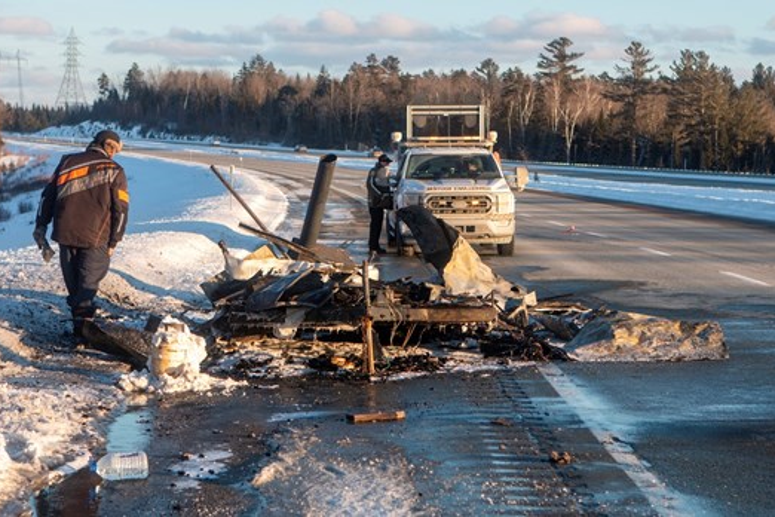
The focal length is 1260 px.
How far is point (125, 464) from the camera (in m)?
6.59
